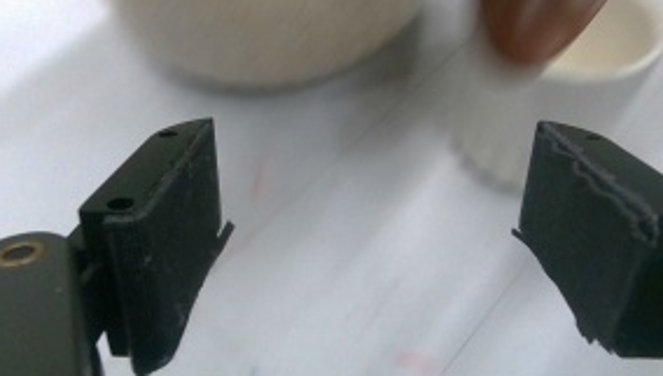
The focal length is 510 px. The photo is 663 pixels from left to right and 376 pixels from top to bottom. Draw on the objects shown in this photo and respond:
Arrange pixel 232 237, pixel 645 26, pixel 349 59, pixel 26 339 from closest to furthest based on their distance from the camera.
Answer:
pixel 26 339
pixel 645 26
pixel 232 237
pixel 349 59

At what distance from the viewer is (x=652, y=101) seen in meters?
0.239

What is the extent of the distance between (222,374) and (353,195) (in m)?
0.090

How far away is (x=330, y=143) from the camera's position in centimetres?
23.8

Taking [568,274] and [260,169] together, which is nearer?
[568,274]

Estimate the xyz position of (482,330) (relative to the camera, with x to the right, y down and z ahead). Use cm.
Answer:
(5.5, 5.2, 18.3)

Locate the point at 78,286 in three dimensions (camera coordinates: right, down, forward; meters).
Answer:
(-0.035, 0.014, 0.070)

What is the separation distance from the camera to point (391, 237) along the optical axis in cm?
20.9

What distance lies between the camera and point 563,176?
9.9 cm

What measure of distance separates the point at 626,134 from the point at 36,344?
244mm

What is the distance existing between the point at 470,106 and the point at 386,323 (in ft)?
0.294

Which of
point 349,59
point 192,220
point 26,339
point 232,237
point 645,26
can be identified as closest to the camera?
point 26,339

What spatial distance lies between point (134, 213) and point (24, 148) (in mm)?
212

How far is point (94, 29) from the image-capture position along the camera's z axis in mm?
300

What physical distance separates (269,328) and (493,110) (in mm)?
116

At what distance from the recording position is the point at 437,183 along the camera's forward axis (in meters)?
0.223

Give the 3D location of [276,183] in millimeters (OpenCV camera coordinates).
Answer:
(-24, -2, 228)

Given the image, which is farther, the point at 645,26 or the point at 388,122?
the point at 388,122

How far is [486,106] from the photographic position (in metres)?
0.188

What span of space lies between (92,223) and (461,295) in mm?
148

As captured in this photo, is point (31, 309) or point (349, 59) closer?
point (31, 309)

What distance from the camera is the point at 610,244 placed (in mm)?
85

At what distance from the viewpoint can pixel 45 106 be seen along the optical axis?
265mm
